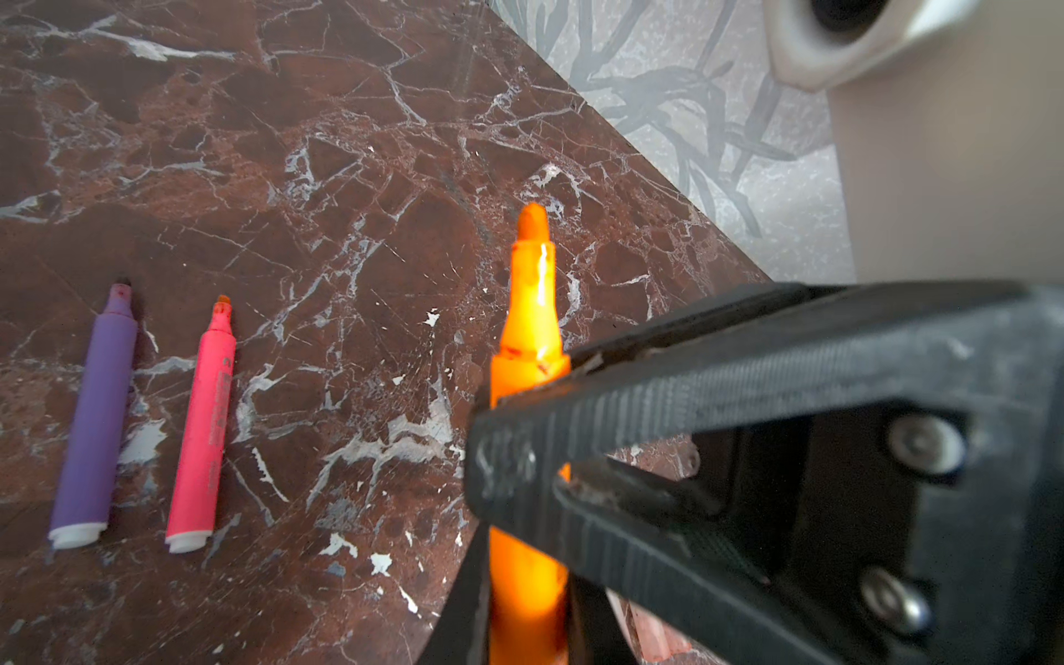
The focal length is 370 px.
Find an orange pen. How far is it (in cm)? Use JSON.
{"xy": [530, 578], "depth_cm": 6.6}
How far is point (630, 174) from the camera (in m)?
0.48
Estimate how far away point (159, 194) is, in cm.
23.7
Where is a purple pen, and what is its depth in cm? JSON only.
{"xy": [90, 516], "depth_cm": 15.1}
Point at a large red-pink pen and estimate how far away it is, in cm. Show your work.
Location: (190, 527)
Edges: (186, 551), (229, 300)
Size in the image = sqrt((229 - 186)^2 + (551 - 300)^2) = 255 px
True size: about 11.9 cm
Distance from the camera = focal length * true size / size in the image = 370 * 11.9 / 255 = 17.3 cm
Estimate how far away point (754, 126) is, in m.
0.49
